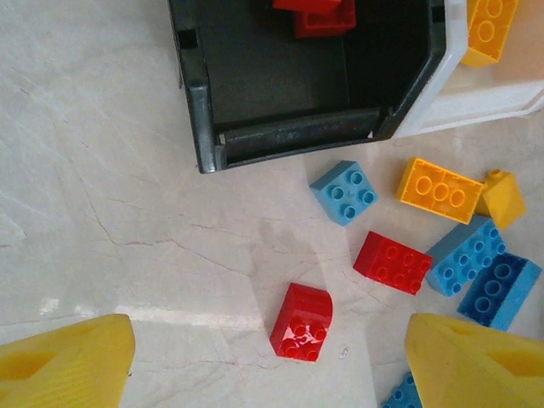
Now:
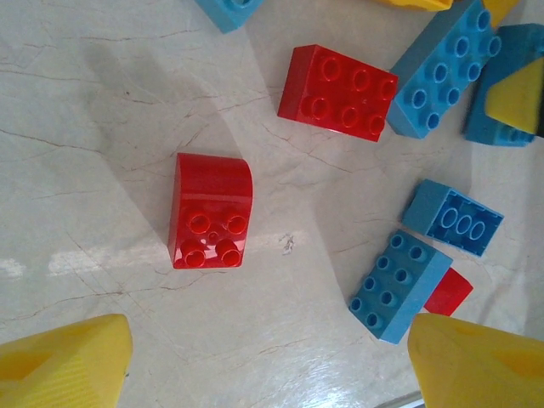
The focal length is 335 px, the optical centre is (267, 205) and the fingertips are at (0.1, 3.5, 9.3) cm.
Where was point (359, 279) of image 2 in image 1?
[390, 389]
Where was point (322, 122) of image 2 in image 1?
[382, 281]
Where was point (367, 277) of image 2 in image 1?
[397, 389]
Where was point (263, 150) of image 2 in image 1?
[340, 287]
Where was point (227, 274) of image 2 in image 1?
[300, 365]
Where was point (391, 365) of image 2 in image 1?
out of view
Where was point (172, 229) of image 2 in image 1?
[276, 328]
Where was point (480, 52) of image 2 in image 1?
[491, 250]
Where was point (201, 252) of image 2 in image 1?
[297, 348]
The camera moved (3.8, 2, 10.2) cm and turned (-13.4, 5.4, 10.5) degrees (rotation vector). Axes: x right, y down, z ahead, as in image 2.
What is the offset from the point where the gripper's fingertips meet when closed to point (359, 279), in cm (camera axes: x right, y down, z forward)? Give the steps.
Match in image 1: (390, 389)
Lens distortion: small
With the camera's turn undone = (390, 389) rotated by (13.4, -5.4, -10.5) degrees = (368, 274)
Shift in x = 368 - 359 = 9 px, too small to triangulate
Depth ~ 21.9 cm
Right of the camera = (x - centre x) * depth / focal length = (359 - 267) * 21.9 / 335 = 6.0 cm
Down from the camera = (y - centre y) * depth / focal length = (279 - 205) * 21.9 / 335 = 4.8 cm
Offset = (right, down, depth) - fingertips = (6.0, 4.8, 21.9) - (0.1, 3.5, 9.3) = (5.9, 1.3, 12.6) cm
Would the fingertips close on that exact spot? no
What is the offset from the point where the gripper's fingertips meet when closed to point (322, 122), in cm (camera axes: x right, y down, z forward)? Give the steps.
Match in image 1: (382, 281)
Lens distortion: small
With the camera's turn undone = (382, 281) rotated by (13.4, -5.4, -10.5) degrees = (350, 183)
Shift in y = 183 - 122 = 61 px
Pixels from centre = 183 - 205 = -22 px
Depth = (focal length * move down - pixels from centre * move ahead) / shift = (335 * 2 - (-22) * 10.2) / 61 = (670 - (-224.4)) / 61 = 894.4 / 61 = 14.7 cm
Right of the camera = (x - centre x) * depth / focal length = (322 - 267) * 14.7 / 335 = 2.4 cm
Down from the camera = (y - centre y) * depth / focal length = (122 - 205) * 14.7 / 335 = -3.6 cm
Offset = (right, down, depth) - fingertips = (2.4, -3.6, 14.7) - (0.1, 3.5, 9.3) = (2.3, -7.1, 5.4) cm
Would the fingertips close on that exact spot? no
